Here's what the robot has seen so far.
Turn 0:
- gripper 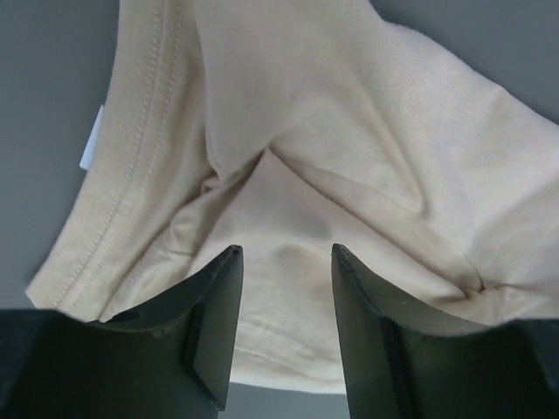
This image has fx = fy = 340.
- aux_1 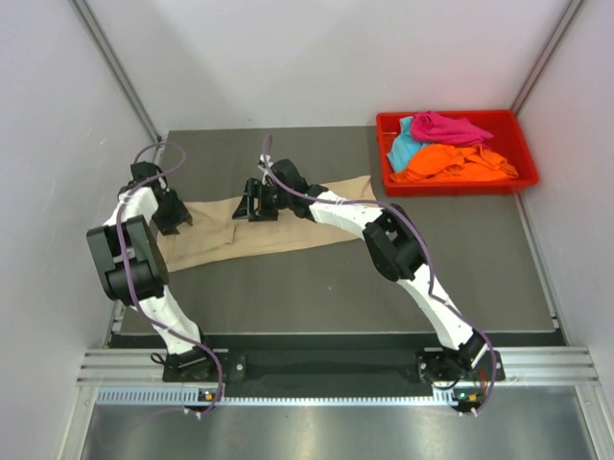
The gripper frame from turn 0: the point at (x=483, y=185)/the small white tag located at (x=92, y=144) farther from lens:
The point at (x=483, y=185).
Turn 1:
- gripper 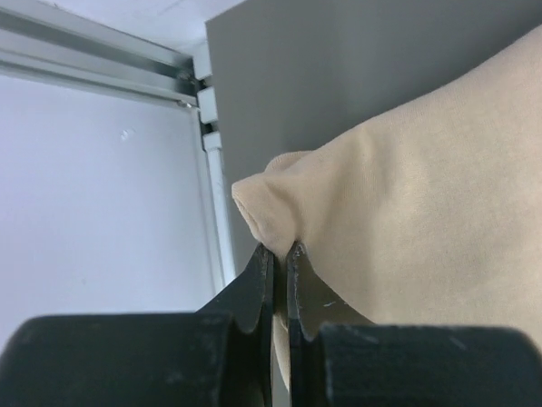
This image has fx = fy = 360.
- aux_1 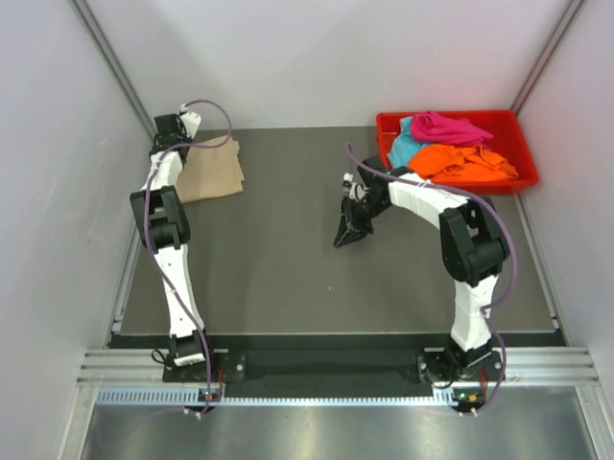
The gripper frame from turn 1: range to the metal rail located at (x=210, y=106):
23.2 centimetres.
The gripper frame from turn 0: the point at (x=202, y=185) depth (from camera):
15.9 centimetres.
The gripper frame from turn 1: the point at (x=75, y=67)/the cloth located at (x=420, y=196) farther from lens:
The point at (x=75, y=67).
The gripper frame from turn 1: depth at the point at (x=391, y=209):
14.5 centimetres.
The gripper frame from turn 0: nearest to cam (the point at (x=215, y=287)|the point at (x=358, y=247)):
The point at (x=215, y=287).
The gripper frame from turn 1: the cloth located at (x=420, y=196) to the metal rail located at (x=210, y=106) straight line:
14.9 centimetres.
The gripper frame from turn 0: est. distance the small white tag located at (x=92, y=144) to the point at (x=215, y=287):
9.7 centimetres.
